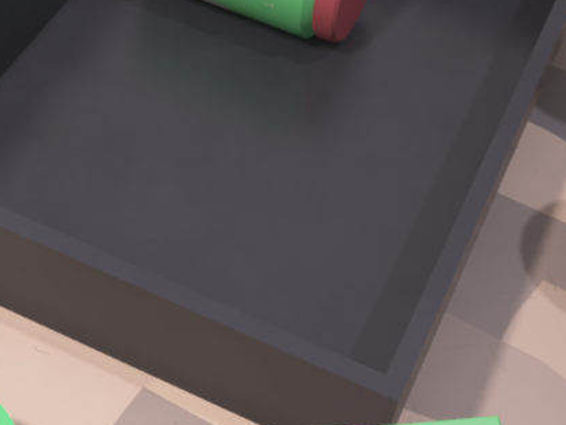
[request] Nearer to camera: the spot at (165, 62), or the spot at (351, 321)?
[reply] The spot at (351, 321).
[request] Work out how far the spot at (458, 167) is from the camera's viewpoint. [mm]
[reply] About 661 mm.
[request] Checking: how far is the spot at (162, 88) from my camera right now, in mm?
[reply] About 681 mm.
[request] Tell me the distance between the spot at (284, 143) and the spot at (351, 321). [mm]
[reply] About 122 mm.
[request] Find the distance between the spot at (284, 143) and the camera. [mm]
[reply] About 662 mm.
